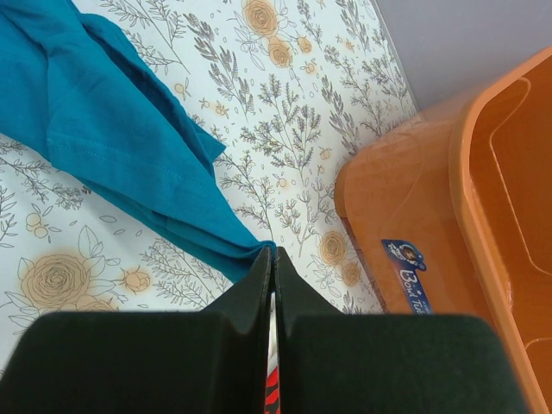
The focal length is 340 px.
depth from camera for the spot at pixel <132, 88>
Give it in centimetres. Roughly is fine. Don't use digits.

twenty-one centimetres

depth from camera for the spot at pixel <530, 59>
Give it in centimetres. Roughly is fine. Don't use digits.

thirty centimetres

depth from camera for the spot at pixel <316, 31>
Give it in centimetres. Roughly is fine. Don't use digits.

thirty-nine centimetres

depth from camera for the spot at pixel <523, 230>
Give it in centimetres. Roughly is fine. Don't use digits.

forty-eight centimetres

depth from camera for the spot at pixel <466, 123>
Give it in centimetres. Roughly is fine. Don't use digits.

twenty-four centimetres

